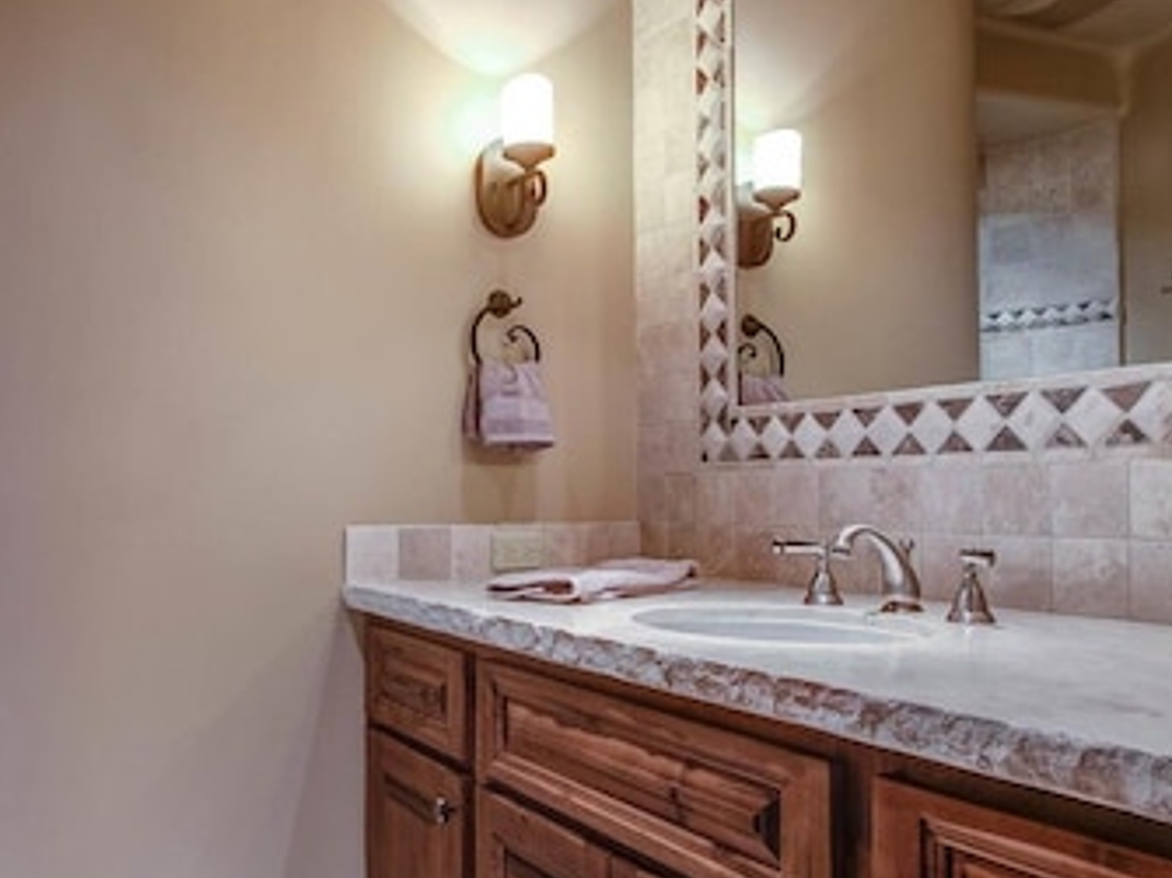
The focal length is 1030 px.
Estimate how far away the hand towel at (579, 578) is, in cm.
164.5
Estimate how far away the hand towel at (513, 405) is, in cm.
197.1
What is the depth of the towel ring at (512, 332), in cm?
203.1
